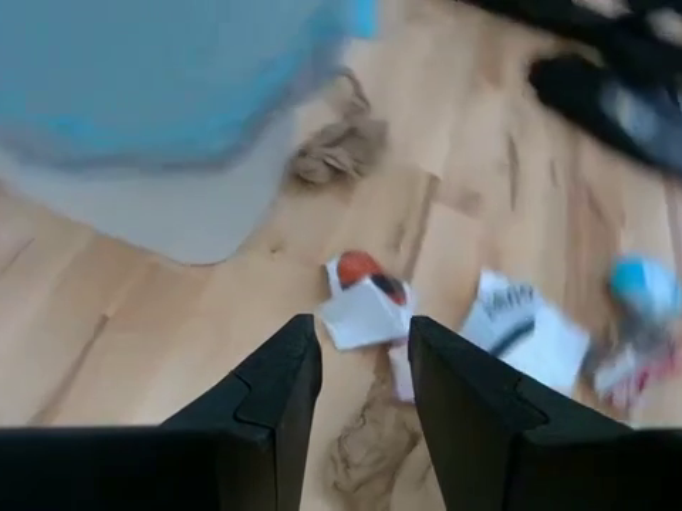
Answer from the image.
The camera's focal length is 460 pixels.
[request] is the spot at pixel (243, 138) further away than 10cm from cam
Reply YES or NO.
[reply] YES
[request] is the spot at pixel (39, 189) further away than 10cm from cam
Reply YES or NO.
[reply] YES
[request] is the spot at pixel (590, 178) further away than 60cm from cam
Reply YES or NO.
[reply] NO
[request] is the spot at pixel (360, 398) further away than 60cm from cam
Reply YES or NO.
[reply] NO
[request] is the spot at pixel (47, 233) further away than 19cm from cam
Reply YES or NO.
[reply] YES
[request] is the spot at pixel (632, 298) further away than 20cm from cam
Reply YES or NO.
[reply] YES
